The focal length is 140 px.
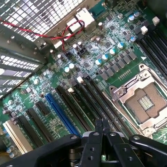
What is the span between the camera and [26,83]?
9.22 inches

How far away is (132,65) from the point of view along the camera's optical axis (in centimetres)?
20.4

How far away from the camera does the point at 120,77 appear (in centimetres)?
20.6

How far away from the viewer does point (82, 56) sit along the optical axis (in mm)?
218

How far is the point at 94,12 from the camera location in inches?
8.20

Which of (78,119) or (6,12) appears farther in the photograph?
(78,119)

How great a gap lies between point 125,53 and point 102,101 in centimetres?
8.2

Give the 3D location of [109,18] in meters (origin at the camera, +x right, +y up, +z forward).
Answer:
(0.041, 0.102, 0.210)

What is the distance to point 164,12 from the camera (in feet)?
0.598

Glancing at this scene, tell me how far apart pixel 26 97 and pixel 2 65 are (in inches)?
3.49

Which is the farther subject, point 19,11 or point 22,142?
point 22,142

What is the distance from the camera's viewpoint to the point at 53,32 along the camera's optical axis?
198mm

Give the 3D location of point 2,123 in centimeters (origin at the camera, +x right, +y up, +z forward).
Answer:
(-13.8, -7.0, 24.0)

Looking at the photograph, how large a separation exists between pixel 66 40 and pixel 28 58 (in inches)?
2.49

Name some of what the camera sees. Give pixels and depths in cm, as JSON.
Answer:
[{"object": "CPU socket", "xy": [147, 102], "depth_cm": 19.9}]

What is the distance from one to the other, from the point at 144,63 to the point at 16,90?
0.212 metres

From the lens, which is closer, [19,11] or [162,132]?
[19,11]

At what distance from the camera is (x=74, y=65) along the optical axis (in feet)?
0.702
